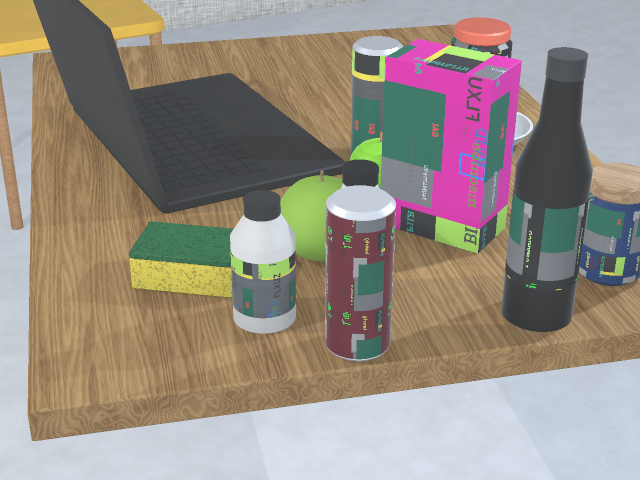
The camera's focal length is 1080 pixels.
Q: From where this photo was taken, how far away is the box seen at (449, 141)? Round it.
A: 98cm
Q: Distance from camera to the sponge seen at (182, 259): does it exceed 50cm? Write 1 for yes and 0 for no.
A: 1
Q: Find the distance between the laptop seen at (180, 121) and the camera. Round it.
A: 125cm
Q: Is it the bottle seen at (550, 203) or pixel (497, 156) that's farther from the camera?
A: pixel (497, 156)
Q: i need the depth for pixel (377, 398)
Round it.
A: 202cm
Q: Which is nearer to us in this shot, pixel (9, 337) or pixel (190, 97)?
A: pixel (190, 97)
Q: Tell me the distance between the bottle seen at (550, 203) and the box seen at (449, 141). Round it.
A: 16cm
